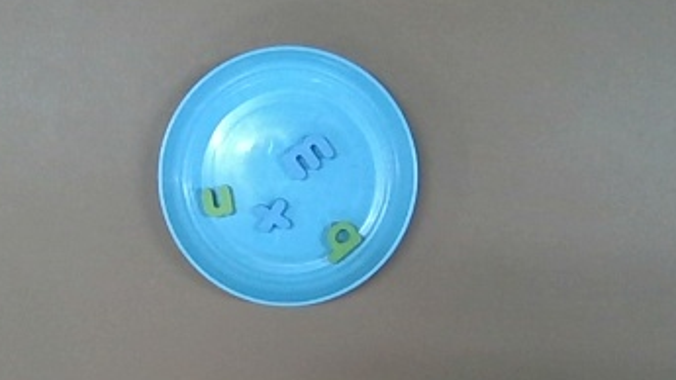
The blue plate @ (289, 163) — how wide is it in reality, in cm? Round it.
I'd say 20 centimetres.
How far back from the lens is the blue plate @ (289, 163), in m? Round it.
Somewhere near 0.60 metres.
